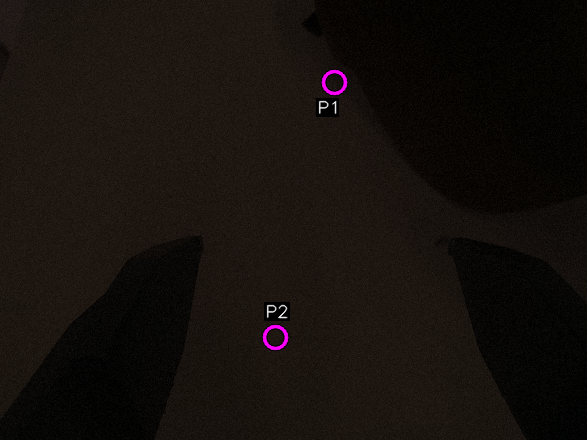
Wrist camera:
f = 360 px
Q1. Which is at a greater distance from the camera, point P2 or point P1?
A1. point P1

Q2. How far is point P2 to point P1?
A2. 203 millimetres

